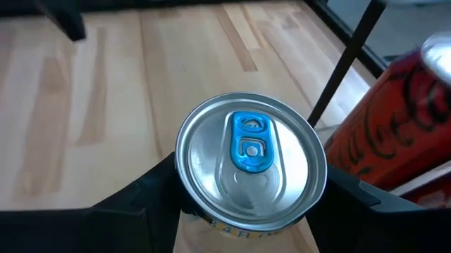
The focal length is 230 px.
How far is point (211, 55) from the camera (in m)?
0.37
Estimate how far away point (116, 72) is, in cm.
32.9
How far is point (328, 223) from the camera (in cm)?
7.6
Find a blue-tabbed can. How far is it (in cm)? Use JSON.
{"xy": [251, 161], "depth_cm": 7.5}
